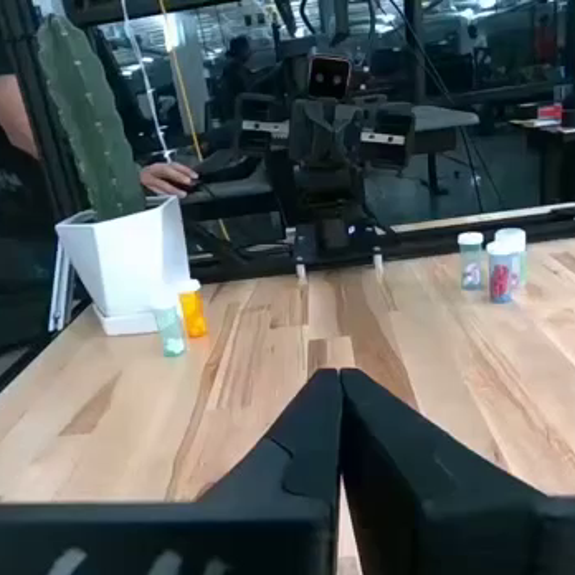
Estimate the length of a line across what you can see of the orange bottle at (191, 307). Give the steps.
Physical span: about 6.4 cm
Endpoints: (186, 280), (198, 336)
Apparent span = sqrt((198 - 186)^2 + (336 - 280)^2) = 57 px
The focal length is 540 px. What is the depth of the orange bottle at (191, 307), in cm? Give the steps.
Depth = focal length * physical span / apparent span = 540 * 6.4 / 57 = 60.6 cm
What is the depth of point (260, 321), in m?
0.61
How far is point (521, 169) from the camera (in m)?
3.37
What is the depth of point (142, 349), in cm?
58.5
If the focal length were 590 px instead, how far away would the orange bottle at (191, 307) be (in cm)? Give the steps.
Depth = focal length * physical span / apparent span = 590 * 6.4 / 57 = 66.2 cm
